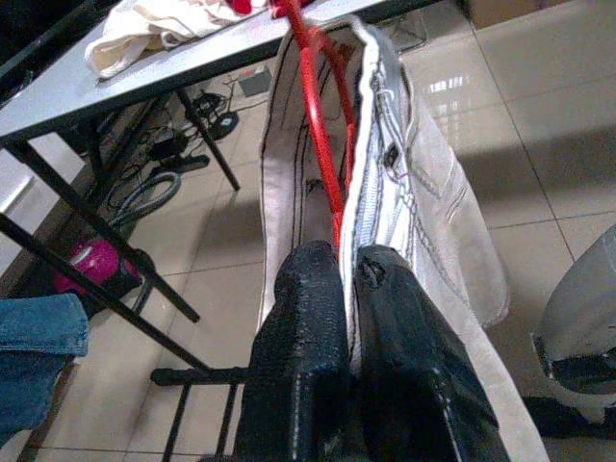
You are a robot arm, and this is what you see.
How far is the surface at (277, 237) to the surface at (320, 132)? No need to be exact. Reply in plain English.
Answer:
Straight line: 0.06m.
Camera distance of the surface at (277, 237)? No need to be exact. Reply in plain English.
Answer:
I'd say 0.15m.
Estimate the distance between the camera and the surface at (103, 71). No need to be exact. Reply in plain English.
Answer:
Roughly 0.67m.
Tell me the depth offset from the surface at (292, 274) to the surface at (548, 245). No need to be exact. Reply in plain English.
Answer:
0.90m more distance.
Straight-line distance, the surface at (103, 71) to the surface at (334, 39)? No need to be exact. Reply in plain English.
Answer:
roughly 0.70m
